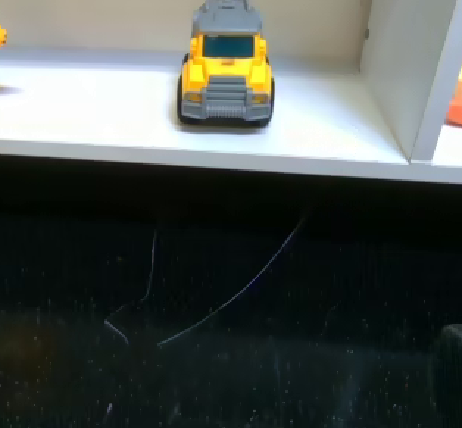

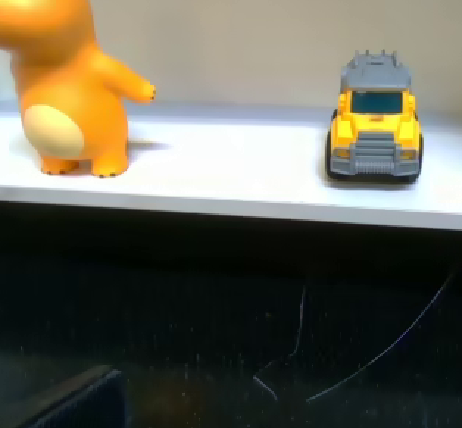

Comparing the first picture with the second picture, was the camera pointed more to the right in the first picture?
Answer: yes
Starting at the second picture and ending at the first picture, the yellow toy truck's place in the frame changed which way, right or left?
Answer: left
